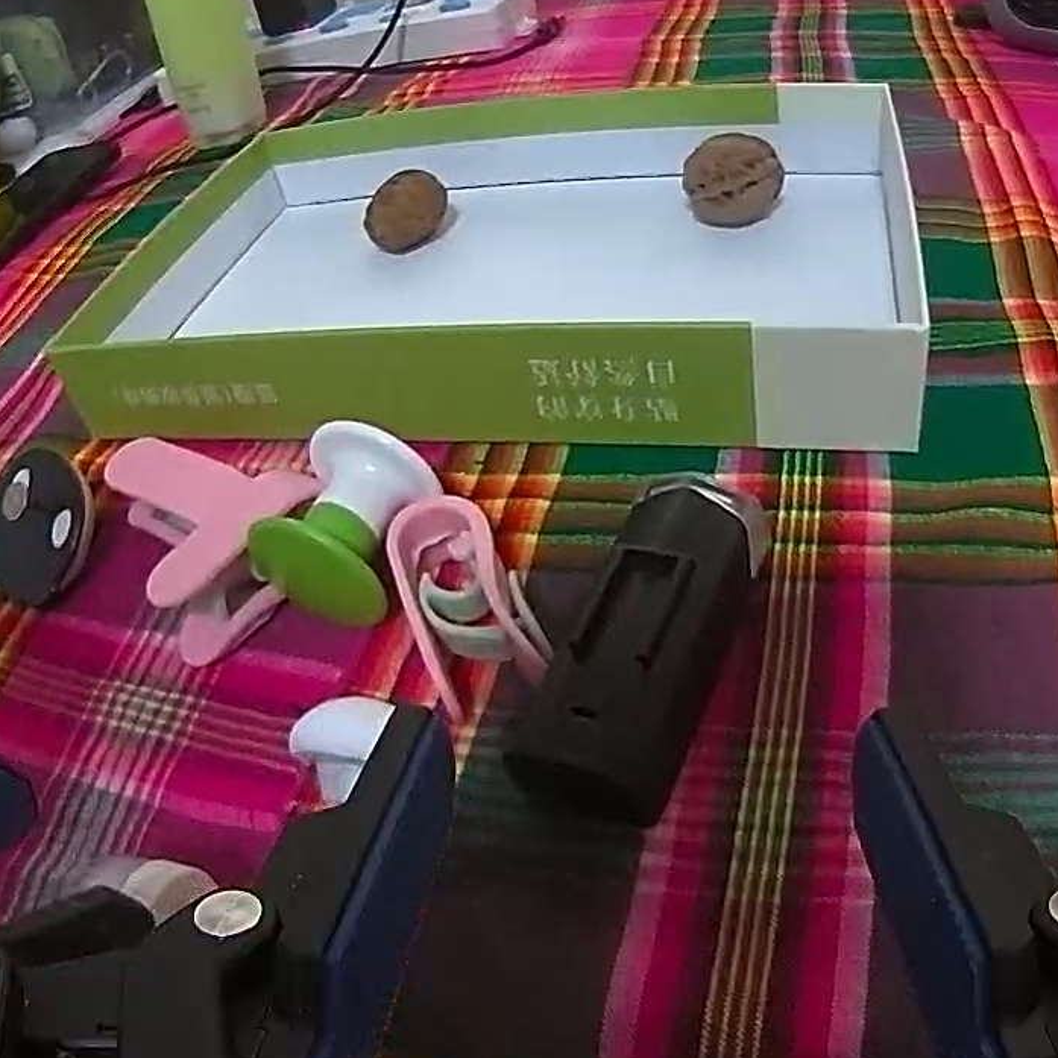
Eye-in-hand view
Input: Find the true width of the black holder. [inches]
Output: 1.1 inches.
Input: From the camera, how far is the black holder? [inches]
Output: 6.2 inches.
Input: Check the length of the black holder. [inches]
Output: 2.6 inches.
